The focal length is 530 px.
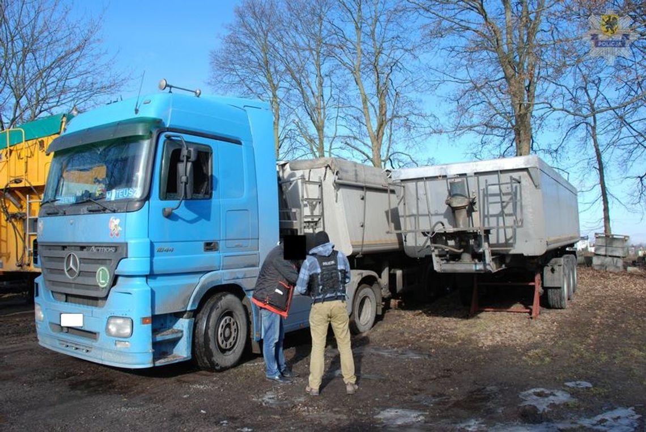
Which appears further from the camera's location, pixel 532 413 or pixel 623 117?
pixel 623 117

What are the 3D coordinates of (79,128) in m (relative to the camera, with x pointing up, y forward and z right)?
(1.12, 6.80, -3.13)

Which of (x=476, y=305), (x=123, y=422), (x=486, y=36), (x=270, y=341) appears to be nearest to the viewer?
(x=123, y=422)

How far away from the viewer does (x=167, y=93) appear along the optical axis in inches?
245

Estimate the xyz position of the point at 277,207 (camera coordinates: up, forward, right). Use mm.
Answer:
(114, 7391, -635)

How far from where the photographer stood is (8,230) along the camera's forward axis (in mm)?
11500

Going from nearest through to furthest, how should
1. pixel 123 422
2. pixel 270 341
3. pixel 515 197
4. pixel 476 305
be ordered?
pixel 123 422 → pixel 270 341 → pixel 515 197 → pixel 476 305

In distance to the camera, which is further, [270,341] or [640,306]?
[640,306]

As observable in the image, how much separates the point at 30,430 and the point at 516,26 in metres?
15.7

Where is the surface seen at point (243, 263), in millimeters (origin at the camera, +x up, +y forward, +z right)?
(-605, 6789, -1019)

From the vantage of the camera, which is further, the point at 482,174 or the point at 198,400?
the point at 482,174

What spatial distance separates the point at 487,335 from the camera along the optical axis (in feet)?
28.6

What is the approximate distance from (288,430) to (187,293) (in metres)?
2.10

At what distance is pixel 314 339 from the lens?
5660 millimetres

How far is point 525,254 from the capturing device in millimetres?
8945

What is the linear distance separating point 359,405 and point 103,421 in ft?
8.03

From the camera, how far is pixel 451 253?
913 cm

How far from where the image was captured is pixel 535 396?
550cm

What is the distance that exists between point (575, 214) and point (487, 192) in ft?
24.7

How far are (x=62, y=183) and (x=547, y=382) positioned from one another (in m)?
6.25

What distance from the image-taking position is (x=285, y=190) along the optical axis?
836 centimetres

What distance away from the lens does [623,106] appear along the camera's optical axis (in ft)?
34.5

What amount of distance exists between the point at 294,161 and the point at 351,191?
1120 millimetres
